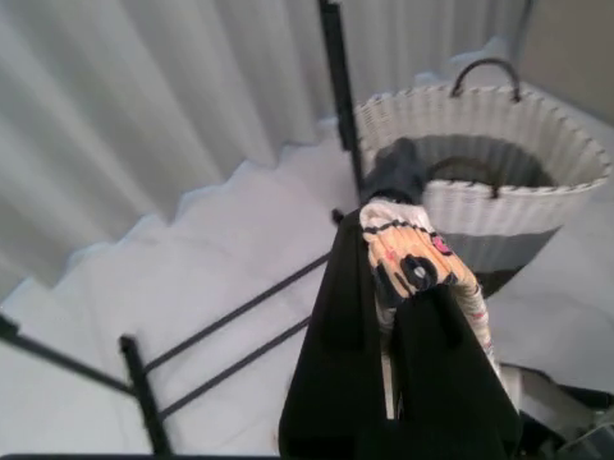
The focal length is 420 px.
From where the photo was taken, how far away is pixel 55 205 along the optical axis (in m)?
1.28

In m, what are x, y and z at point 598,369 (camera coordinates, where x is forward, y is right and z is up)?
(0.920, 0.688, -0.332)

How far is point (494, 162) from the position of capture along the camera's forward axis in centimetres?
103.2

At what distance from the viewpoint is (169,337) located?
3.956ft

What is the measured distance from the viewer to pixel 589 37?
127.0 cm

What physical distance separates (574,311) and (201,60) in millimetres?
1224

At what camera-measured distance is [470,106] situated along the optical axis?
36.73 inches

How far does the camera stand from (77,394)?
1.16m

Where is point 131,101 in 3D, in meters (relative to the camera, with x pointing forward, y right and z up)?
(1.205, -0.493, 0.363)

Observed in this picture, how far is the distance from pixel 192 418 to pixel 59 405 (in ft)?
1.27

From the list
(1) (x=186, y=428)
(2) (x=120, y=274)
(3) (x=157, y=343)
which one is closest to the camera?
(1) (x=186, y=428)

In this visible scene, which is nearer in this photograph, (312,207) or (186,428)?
(186,428)

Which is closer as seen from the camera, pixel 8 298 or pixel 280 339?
pixel 280 339

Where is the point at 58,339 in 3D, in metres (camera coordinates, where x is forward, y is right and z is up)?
(1.271, -0.732, -0.324)

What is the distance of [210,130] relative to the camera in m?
1.36

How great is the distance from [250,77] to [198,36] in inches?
7.09

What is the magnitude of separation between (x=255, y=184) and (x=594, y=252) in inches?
42.61

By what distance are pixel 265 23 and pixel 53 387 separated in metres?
1.18

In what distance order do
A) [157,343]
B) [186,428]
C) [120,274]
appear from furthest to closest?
[120,274]
[157,343]
[186,428]

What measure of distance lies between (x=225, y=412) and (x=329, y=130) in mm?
1030

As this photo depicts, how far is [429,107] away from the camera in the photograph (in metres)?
0.97

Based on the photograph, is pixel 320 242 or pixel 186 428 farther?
pixel 320 242

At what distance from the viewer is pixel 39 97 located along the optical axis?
1.08 metres
